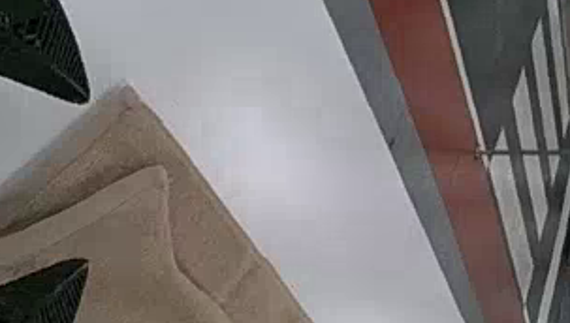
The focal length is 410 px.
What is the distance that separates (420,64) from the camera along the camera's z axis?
104.98 inches

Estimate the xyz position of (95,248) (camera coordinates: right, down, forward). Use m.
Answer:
(-0.131, 0.060, 0.266)

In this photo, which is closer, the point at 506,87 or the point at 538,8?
the point at 506,87

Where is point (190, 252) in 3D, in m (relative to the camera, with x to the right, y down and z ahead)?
(-0.078, 0.076, 0.329)

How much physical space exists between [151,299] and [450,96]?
3099 millimetres

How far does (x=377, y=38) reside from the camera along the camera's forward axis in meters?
2.229

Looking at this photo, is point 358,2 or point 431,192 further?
point 431,192

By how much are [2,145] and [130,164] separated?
0.084 m

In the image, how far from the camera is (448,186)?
10.153 ft

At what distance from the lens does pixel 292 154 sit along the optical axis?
0.429 metres

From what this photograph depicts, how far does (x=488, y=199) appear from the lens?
3828mm

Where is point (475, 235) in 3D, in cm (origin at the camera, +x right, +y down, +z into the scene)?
(159.6, 63.5, 361.2)

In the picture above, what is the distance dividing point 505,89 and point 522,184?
121.8 cm

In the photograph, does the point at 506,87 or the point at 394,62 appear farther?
the point at 506,87

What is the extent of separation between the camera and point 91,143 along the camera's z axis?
26.5cm

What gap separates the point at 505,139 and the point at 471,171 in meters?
0.960

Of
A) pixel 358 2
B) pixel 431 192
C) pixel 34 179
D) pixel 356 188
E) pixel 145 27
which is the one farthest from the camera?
pixel 431 192

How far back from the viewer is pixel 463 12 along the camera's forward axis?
126.92 inches

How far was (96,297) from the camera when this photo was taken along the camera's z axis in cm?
26.7

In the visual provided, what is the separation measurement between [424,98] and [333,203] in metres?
2.416

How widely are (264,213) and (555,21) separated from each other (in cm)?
665.4

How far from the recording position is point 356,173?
52.2 centimetres

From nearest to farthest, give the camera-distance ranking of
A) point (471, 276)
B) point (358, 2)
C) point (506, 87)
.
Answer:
point (358, 2) → point (471, 276) → point (506, 87)
